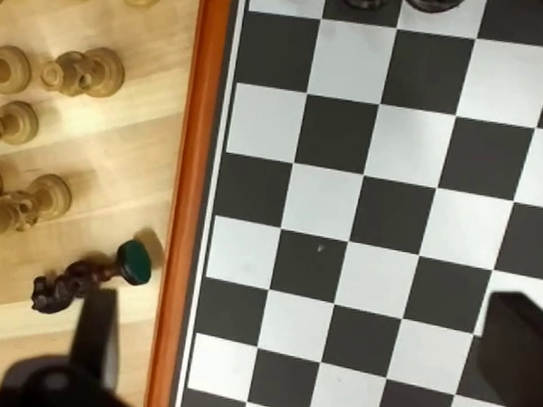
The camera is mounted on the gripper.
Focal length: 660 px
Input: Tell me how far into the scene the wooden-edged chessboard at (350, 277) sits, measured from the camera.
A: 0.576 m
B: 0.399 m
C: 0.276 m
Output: B
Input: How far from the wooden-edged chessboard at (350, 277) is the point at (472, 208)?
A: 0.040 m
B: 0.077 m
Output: B
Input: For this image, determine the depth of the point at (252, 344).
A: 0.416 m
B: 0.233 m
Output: A
